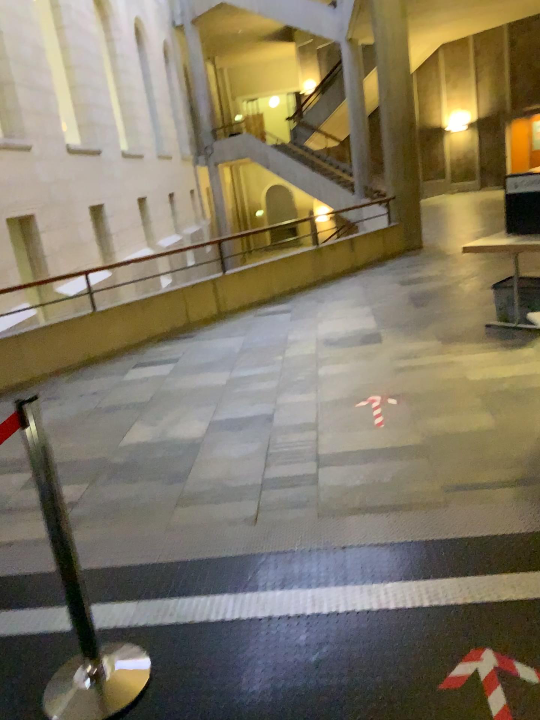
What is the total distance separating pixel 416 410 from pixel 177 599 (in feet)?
6.90

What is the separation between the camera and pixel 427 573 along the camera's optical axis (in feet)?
7.53

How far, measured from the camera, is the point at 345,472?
3227 mm

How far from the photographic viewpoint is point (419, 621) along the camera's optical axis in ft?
6.74

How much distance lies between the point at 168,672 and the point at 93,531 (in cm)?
113

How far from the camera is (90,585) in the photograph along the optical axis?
2488mm

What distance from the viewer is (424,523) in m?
2.65

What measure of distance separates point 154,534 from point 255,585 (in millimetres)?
694

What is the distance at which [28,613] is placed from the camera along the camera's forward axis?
2432 mm

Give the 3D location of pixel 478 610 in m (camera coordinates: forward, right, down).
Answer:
(2.06, 0.72, 0.89)

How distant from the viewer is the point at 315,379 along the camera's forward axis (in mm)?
4633

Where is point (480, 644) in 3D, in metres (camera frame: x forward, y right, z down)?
(1.90, 0.67, 0.93)

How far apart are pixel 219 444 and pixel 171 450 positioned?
12.4 inches

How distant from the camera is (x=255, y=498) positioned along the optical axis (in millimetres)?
3109

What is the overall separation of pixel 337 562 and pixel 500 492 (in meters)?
0.89

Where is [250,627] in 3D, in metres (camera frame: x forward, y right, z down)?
(2.15, -0.07, 0.99)

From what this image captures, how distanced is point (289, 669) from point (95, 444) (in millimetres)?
2575

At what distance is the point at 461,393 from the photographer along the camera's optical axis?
402 cm

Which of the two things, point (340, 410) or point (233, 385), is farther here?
point (233, 385)
